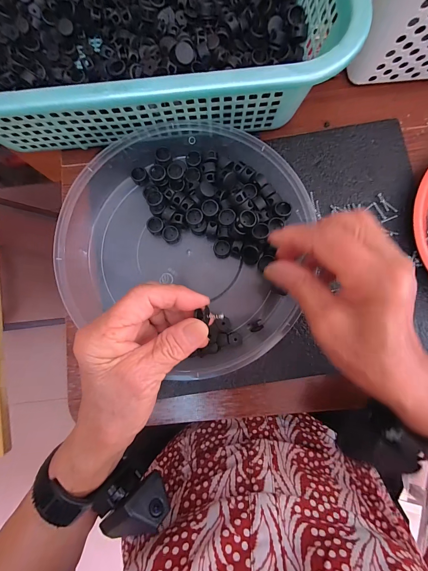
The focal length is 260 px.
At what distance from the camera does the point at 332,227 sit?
0.527 feet

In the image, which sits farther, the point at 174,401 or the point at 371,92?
the point at 371,92

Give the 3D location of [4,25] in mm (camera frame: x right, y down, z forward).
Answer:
(-228, -284, 288)

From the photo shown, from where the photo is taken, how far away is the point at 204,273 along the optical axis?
276mm

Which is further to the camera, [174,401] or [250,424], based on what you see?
[250,424]

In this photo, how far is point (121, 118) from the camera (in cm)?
24.3

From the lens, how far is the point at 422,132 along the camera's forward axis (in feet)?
0.947

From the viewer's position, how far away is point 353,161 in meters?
0.279

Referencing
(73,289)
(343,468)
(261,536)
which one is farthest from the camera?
(343,468)

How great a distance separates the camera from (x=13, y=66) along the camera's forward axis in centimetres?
27.6

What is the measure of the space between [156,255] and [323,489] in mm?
279

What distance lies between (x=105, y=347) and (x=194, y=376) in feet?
0.298

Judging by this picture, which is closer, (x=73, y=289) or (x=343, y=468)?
(x=73, y=289)

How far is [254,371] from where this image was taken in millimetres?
258

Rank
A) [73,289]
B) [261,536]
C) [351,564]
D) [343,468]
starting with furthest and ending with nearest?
[343,468] → [73,289] → [261,536] → [351,564]

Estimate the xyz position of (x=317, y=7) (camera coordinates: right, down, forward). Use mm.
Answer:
(94, -253, 240)

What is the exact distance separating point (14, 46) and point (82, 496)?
44.0 centimetres

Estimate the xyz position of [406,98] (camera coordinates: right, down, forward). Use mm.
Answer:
(214, -207, 292)

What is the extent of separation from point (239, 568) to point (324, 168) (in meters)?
0.352

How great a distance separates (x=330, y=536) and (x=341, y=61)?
0.355 m

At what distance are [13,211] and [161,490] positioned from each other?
0.812m

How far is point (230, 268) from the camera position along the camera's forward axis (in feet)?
0.895

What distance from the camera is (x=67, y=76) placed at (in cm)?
28.8
